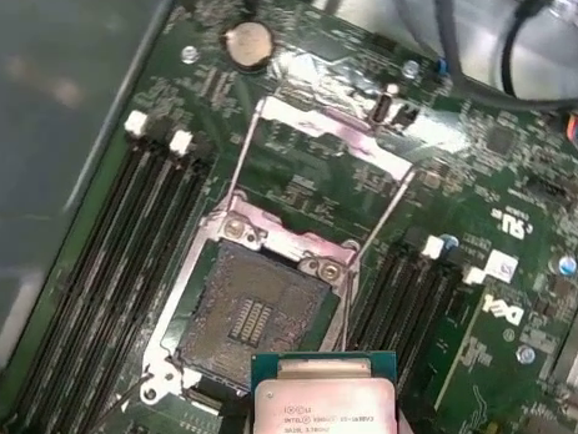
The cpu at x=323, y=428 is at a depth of 5.6 inches.
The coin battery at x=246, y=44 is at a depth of 8.8 inches.
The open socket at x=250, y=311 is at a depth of 8.6 inches.
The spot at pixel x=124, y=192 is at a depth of 8.7 inches.
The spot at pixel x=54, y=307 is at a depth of 8.7 inches.
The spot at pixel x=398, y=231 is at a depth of 8.9 inches.
